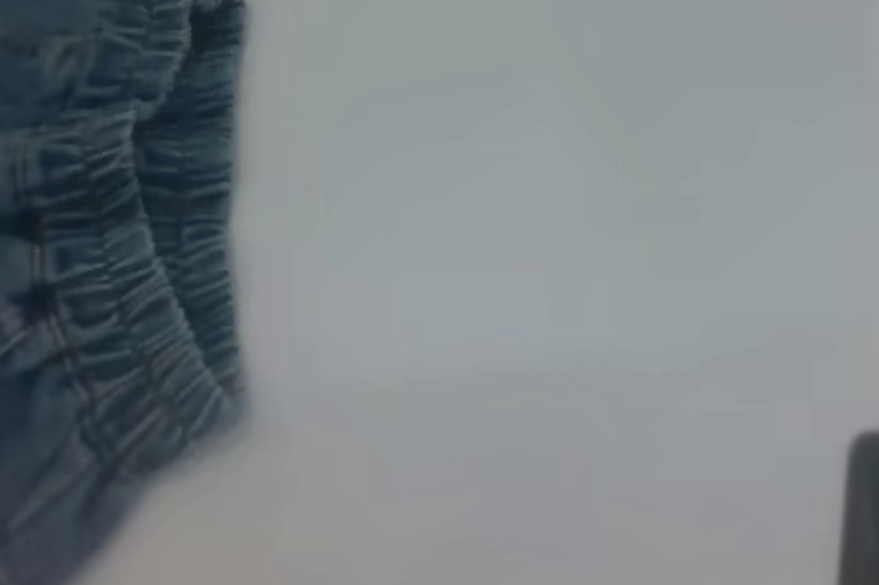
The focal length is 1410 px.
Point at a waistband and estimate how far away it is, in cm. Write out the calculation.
Pixel: (155, 210)
Endpoints: (38, 221), (224, 223)
Size in the image = √((224 - 38)² + (223 - 221)²) = 186 px
Actual size ≈ 7.1 cm
Depth = focal length × actual size / size in the image = 1410 × 7.1 / 186 = 53.8 cm
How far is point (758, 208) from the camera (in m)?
0.534
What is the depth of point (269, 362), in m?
0.502
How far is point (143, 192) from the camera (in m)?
0.553
